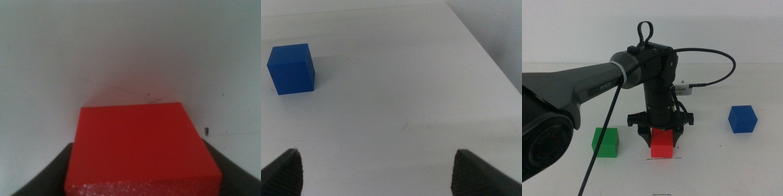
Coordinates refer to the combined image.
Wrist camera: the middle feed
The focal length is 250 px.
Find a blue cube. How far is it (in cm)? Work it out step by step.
Location: (291, 69)
Edge pixels: (288, 45), (293, 93)
Size in the image = sqrt((293 - 288)^2 + (93 - 45)^2) = 48 px
True size: about 7.1 cm
Distance = focal length * true size / size in the image = 250 * 7.1 / 48 = 37.0 cm
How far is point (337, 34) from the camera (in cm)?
50.8
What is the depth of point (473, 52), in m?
0.42
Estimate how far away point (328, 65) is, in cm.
42.3
